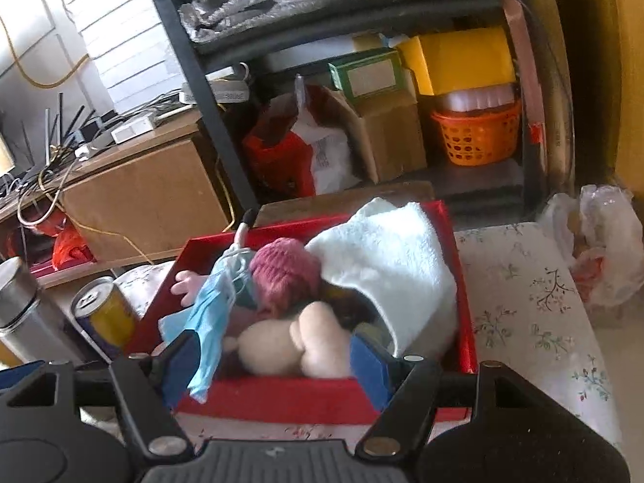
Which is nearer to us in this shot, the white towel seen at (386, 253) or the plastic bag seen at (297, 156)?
The white towel sits closer.
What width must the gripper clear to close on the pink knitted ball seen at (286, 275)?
Maybe 5.0 centimeters.
